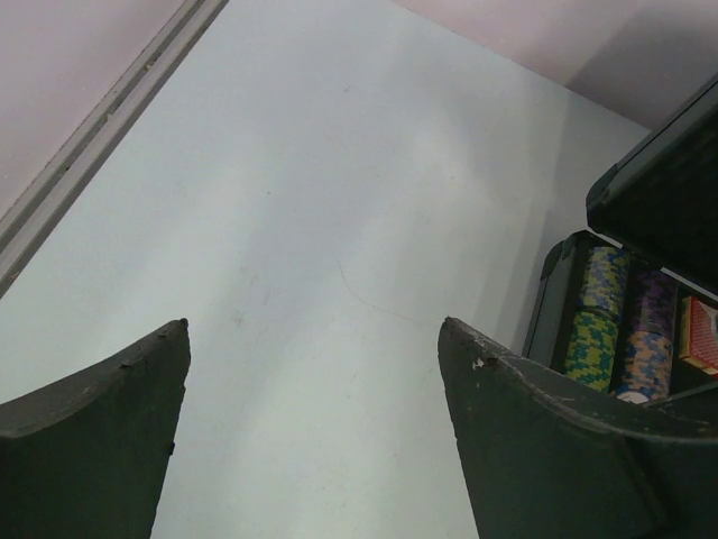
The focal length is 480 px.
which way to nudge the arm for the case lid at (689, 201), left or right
right

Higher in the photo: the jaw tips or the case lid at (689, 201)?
the case lid at (689, 201)

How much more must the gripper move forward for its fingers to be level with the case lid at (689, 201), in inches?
8.9

